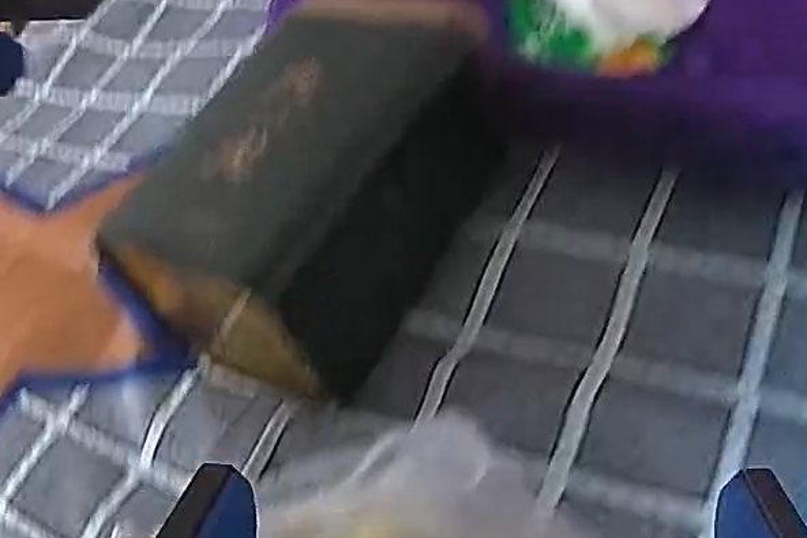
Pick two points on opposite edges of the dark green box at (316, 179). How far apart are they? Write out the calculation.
Real size: about 8.8 cm
Edges: (209, 102), (436, 265)
Apparent size = sqrt((436 - 209)^2 + (265 - 102)^2) = 279 px
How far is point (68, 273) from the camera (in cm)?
31.1
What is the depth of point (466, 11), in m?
0.258
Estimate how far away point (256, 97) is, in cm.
25.0
